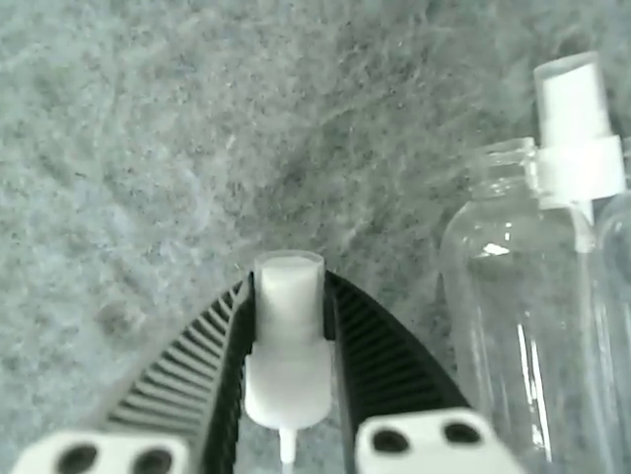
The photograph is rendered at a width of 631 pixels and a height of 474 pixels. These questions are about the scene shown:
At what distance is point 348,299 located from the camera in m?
0.124

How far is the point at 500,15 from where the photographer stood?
0.472 ft

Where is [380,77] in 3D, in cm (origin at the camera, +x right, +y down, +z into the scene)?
(2.2, -5.3, 14.5)

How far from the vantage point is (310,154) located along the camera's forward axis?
148 mm

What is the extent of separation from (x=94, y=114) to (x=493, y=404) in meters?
0.167

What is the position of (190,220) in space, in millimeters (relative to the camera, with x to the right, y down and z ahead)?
(-41, -7, 150)

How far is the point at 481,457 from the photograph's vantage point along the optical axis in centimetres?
7.1

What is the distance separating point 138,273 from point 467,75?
128 millimetres

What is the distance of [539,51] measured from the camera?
0.474ft

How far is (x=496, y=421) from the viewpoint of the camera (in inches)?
6.15

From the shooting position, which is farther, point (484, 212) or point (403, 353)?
point (484, 212)

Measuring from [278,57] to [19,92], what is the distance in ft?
0.283

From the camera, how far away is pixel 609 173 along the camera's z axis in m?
0.133

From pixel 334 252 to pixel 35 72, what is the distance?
0.377 feet

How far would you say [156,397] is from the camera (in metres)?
0.087

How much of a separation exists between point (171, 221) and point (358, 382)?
88 millimetres

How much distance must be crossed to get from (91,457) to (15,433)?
0.388ft

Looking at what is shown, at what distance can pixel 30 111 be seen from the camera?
0.147 meters

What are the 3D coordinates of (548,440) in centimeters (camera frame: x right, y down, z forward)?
(8.2, 7.0, 15.6)

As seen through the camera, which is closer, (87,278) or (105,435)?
(105,435)

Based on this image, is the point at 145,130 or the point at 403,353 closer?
the point at 403,353
